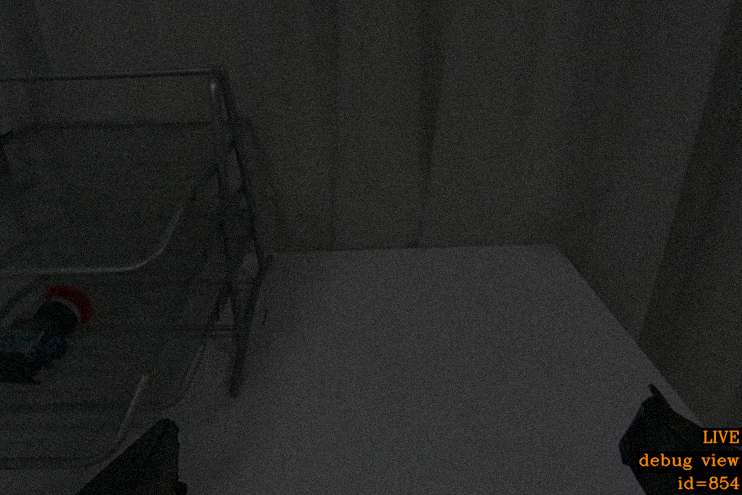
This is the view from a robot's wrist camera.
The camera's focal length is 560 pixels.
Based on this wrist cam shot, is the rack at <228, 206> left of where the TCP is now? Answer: Yes
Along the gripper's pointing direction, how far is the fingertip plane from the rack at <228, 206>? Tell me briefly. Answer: The rack at <228, 206>: 396mm.
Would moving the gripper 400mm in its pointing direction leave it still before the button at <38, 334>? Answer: No
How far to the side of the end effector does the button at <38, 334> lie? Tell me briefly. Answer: 235mm to the left.
